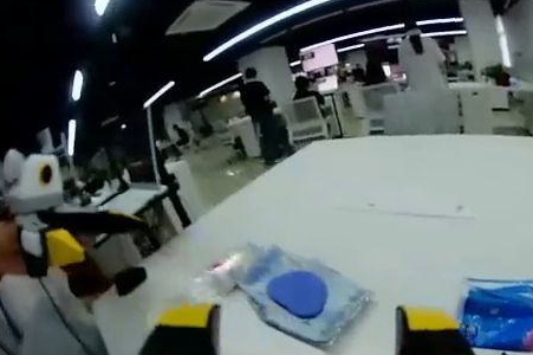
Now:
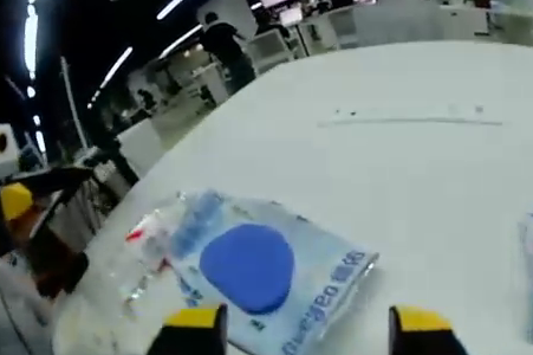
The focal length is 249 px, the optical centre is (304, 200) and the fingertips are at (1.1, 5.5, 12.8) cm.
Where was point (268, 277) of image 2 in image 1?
[312, 299]
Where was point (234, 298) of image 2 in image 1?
[290, 309]
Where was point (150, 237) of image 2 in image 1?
[230, 270]
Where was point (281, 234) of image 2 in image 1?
[321, 278]
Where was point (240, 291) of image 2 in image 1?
[294, 305]
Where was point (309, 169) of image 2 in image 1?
[339, 241]
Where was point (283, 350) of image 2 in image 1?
[320, 334]
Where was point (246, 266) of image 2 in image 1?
[299, 293]
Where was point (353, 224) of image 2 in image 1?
[366, 276]
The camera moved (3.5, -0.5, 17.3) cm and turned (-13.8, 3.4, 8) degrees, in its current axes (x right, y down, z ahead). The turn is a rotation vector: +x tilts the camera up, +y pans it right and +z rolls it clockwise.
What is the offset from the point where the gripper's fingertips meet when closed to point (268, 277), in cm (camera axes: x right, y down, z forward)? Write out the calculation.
In image 1: (312, 299)
Lens distortion: too large to triangulate
Estimated depth ≈ 19.1 cm
Right of the camera ≈ -2.9 cm
Down from the camera ≈ 6.2 cm
From the fingertips = (right, down, depth) − fingertips = (-2.9, 6.2, 19.1) − (1.1, 5.5, 12.8) = (-4.0, 0.7, 6.3) cm
Between the fingers? no
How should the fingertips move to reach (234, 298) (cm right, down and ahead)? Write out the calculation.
In image 1: (290, 309)
Lens distortion: too large to triangulate
Estimated depth ≈ 18.7 cm
Right of the camera ≈ -5.8 cm
Down from the camera ≈ 8.1 cm
From the fingertips = (right, down, depth) − fingertips = (-5.8, 8.1, 18.7) − (1.1, 5.5, 12.8) = (-6.9, 2.6, 5.9) cm
Between the fingers? no
